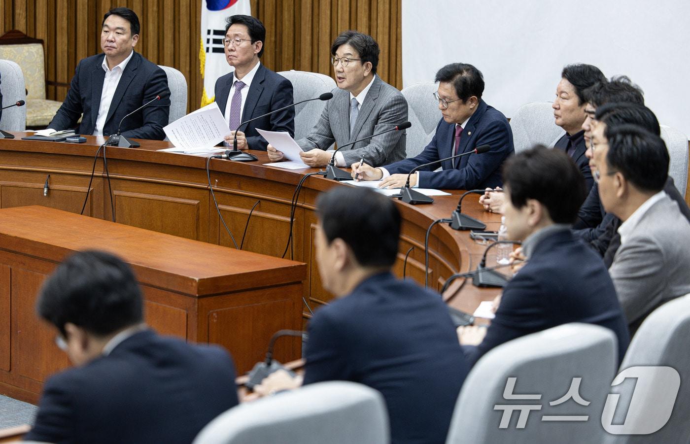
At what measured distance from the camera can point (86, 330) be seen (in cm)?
253

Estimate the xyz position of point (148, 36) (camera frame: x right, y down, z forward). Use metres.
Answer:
(-1.64, -1.54, 14.14)

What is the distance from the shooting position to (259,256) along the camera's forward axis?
5875mm

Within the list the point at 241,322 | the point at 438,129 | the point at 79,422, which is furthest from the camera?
the point at 438,129

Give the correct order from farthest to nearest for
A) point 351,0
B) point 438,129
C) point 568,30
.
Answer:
point 351,0 > point 568,30 > point 438,129

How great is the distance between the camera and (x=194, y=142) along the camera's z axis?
27.7 feet

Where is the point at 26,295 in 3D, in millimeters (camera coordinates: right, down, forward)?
(-1143, 266, 6117)

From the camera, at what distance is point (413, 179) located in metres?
6.99

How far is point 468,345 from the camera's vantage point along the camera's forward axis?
138 inches

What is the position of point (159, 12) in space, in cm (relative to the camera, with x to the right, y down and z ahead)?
(-154, -175, 1417)

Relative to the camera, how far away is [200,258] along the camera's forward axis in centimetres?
573

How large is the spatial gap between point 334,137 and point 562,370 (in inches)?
251

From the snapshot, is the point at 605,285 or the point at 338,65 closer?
the point at 605,285

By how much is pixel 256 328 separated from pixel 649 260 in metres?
1.96

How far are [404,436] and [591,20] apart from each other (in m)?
6.62

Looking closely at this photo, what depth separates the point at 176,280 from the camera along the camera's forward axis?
5254mm

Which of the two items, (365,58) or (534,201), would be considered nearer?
(534,201)

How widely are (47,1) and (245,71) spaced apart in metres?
5.23

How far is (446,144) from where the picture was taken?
7750 mm

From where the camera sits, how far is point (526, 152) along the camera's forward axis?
3504 mm

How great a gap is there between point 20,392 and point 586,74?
2.41 metres

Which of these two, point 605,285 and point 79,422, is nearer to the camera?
point 79,422

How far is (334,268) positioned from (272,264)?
2680mm
